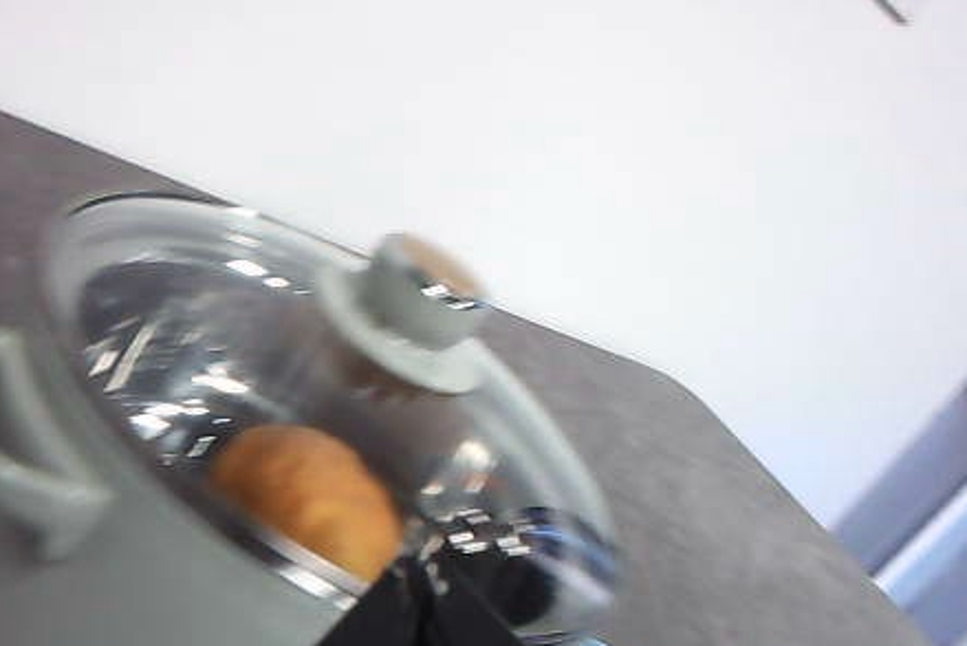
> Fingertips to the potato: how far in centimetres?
It's 23.9 cm.
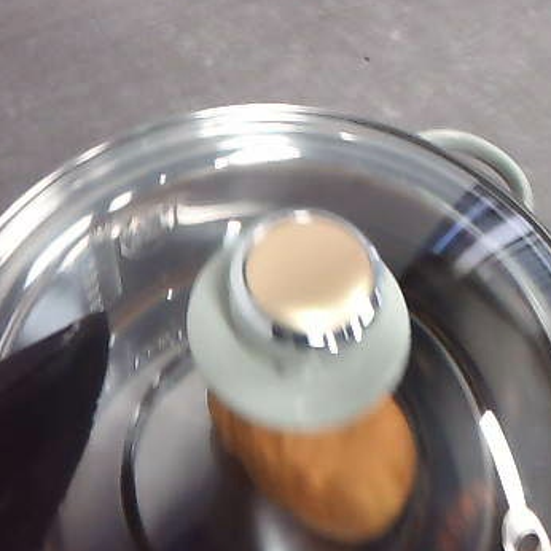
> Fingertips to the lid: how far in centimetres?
It's 8.3 cm.
